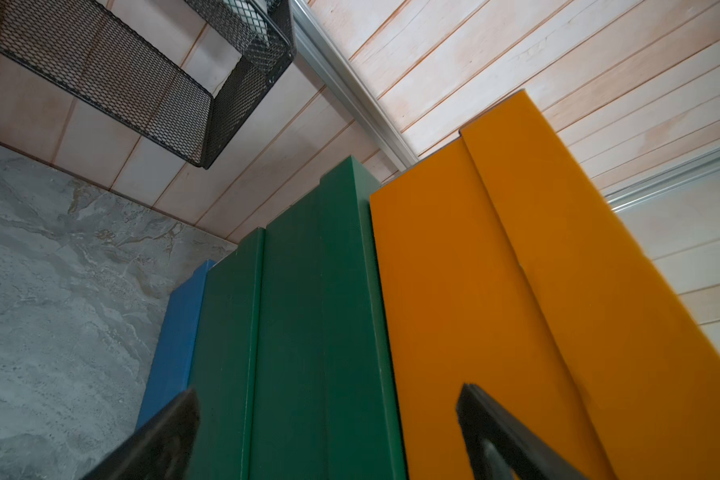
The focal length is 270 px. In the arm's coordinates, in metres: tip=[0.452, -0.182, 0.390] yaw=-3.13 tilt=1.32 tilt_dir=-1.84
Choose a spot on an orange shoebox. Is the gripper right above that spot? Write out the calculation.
Orange shoebox: pixel (492, 312)
Going straight down, the gripper lands at: (70, 465)
Error right in the image ≈ 0.062 m
Error up in the image ≈ 0.038 m
Image right, in the arm's axes = (cos(yaw), sin(yaw)) = (cos(-3.13), sin(-3.13)) = (-1.000, -0.012)
Image up, in the arm's axes = (-sin(yaw), cos(yaw)) = (0.012, -1.000)
Move = error right × image right + error up × image up = 0.062 × (-1.000, -0.012) + 0.038 × (0.012, -1.000) = (-0.062, -0.039) m
Goal = tip + move = (0.452, -0.182) + (-0.062, -0.039) = (0.390, -0.221) m
Distance to move = √((-0.062)² + (-0.039)²) = 0.073 m
Lined up (within 0.02 m)? 0.073 ≥ 0.02, so no
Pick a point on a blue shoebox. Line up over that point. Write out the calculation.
Blue shoebox: pixel (176, 333)
Going straight down, the gripper lands at: (70, 465)
Error right in the image ≈ 0.035 m
Error up in the image ≈ 0.130 m
Image right, in the arm's axes = (cos(yaw), sin(yaw)) = (cos(-3.13), sin(-3.13)) = (-1.000, -0.012)
Image up, in the arm's axes = (-sin(yaw), cos(yaw)) = (0.012, -1.000)
Move = error right × image right + error up × image up = 0.035 × (-1.000, -0.012) + 0.130 × (0.012, -1.000) = (-0.033, -0.130) m
Goal = tip + move = (0.452, -0.182) + (-0.033, -0.130) = (0.419, -0.312) m
Distance to move = √((-0.033)² + (-0.130)²) = 0.134 m
Already lined up (within 0.02 m)? 0.134 ≥ 0.02, so no
